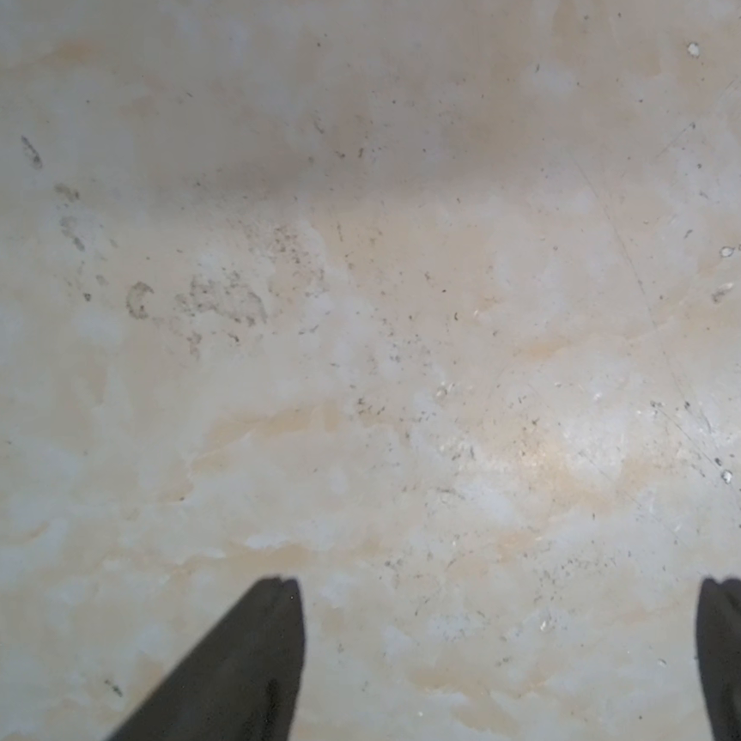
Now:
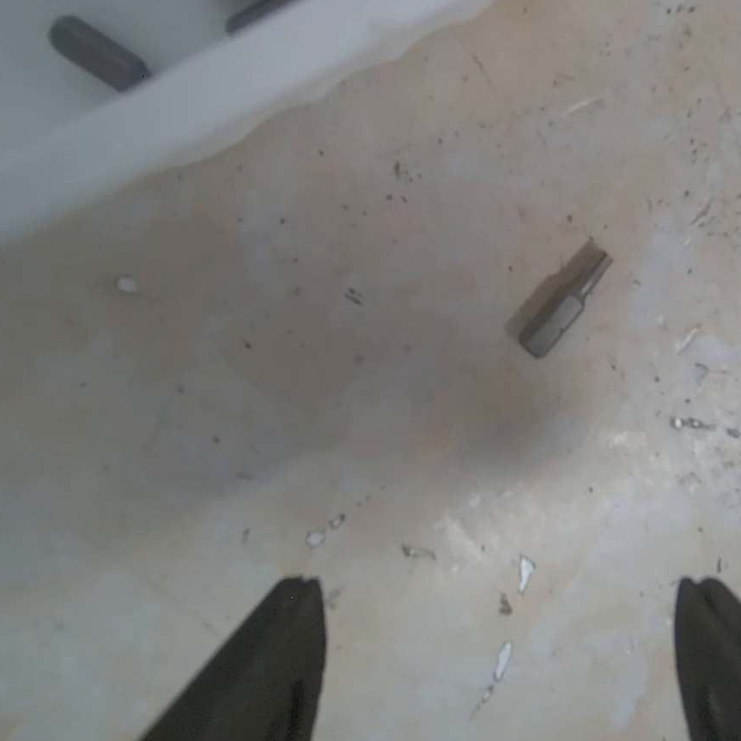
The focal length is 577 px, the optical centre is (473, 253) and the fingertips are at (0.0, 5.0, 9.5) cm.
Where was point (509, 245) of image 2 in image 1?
out of view
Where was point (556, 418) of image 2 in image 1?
out of view
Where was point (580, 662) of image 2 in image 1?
out of view
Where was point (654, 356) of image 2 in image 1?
out of view
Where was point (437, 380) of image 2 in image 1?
out of view
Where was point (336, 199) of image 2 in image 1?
out of view
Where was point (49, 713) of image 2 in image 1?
[523, 301]
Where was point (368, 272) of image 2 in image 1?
out of view
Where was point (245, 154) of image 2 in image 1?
out of view
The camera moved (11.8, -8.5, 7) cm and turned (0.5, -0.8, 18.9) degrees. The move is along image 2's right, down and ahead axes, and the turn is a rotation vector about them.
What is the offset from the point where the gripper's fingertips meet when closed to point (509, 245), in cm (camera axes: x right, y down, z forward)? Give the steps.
Match in image 1: out of view, so can't triangulate
Depth ≈ 11.8 cm
Right of the camera = (x − centre x) × depth / focal length = (509 − 473) × 11.8 / 577 = 0.7 cm
Down from the camera = (y − centre y) × depth / focal length = (245 − 253) × 11.8 / 577 = -0.2 cm
Offset = (right, down, depth) − fingertips = (0.7, -0.2, 11.8) − (0.0, 5.0, 9.5) = (0.7, -5.2, 2.3) cm
Between the fingers? no
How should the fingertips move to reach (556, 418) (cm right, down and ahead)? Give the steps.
Match in image 1: out of view, so can't triangulate
Depth ≈ 12.4 cm
Right of the camera ≈ 1.8 cm
Down from the camera ≈ 3.3 cm
Offset = (right, down, depth) − fingertips = (1.8, 3.3, 12.4) − (0.0, 5.0, 9.5) = (1.8, -1.7, 2.9) cm
Between the fingers? no
